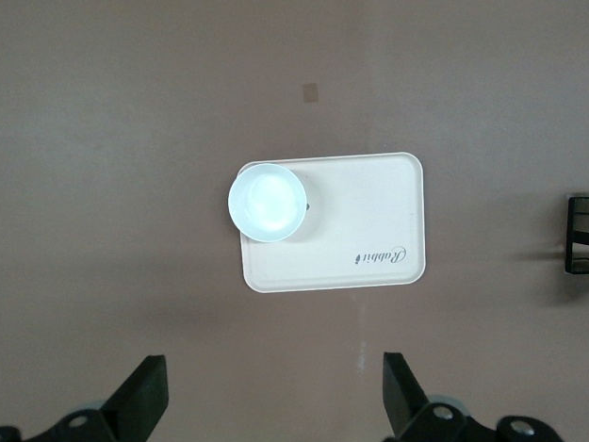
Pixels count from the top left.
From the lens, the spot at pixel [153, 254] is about 62.1 cm away.
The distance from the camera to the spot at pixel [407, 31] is 57.7 cm.
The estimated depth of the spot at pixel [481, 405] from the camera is 63.6 cm.
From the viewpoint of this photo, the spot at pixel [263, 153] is 60.1 cm away.
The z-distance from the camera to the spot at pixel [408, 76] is 58.4 cm.
